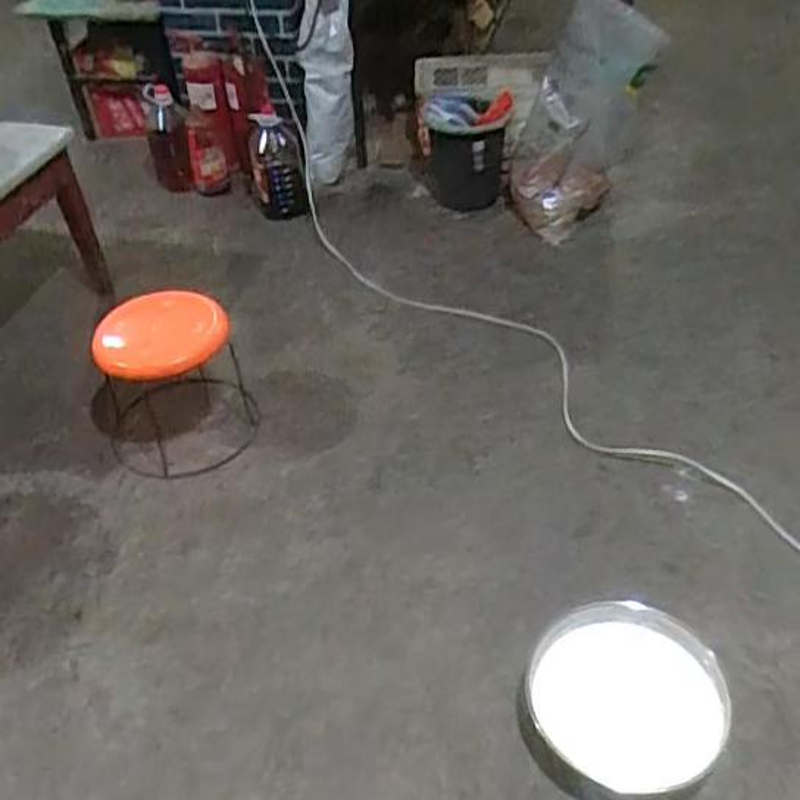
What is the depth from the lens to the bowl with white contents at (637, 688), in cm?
134.5
